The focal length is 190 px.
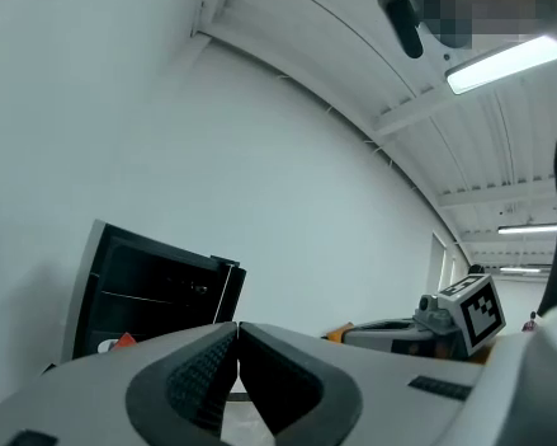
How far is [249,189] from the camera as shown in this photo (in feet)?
4.110

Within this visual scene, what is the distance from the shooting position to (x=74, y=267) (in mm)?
620

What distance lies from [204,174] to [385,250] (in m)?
1.906

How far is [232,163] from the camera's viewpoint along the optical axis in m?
1.210

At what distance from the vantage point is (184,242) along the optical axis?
102.2 cm

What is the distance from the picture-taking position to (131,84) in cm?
67.0

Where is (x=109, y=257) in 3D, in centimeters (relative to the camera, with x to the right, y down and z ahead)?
(-34.0, 7.2, 29.2)

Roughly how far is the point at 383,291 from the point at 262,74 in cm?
239.1

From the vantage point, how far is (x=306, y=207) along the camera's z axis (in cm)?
148.0

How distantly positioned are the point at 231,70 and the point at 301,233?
1.405 m

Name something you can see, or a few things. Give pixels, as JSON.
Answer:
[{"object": "fridge", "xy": [152, 278]}]

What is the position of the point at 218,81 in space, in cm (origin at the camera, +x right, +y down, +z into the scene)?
(-40.2, -107.3, 120.1)

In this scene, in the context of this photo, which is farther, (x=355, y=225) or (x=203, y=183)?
(x=355, y=225)

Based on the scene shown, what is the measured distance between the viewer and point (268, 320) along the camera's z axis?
1.253 meters

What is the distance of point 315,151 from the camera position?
62.87 inches

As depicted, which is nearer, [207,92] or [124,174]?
[124,174]

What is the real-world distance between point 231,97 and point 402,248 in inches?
95.23

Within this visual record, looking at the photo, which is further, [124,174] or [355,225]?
[355,225]
